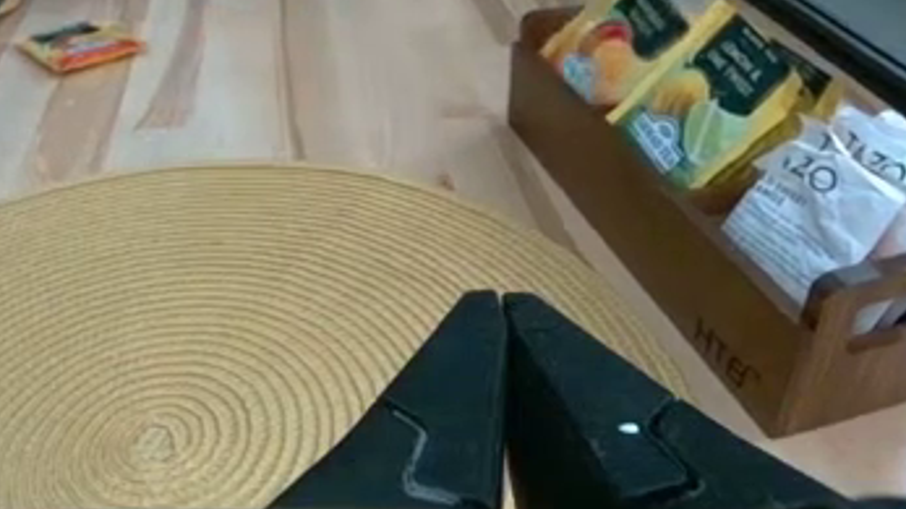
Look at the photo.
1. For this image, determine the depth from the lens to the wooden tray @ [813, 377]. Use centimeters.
28.2 centimeters
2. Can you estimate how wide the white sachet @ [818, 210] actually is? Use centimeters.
4.4 centimeters
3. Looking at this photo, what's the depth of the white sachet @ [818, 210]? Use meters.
0.291 meters
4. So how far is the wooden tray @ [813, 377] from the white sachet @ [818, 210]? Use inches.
2.2 inches
